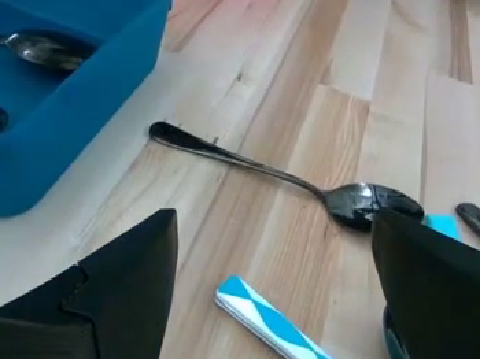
After a pan to centre the dark spoon at (340, 195) that goes twice as far as needed, on which side of centre does the dark spoon at (340, 195) end up, left or right?
(A) left (B) right
A
Laying a cloth over one half of the frame, left or right, which half leaves the dark spoon at (340, 195) uncovered?
(A) right (B) left
B
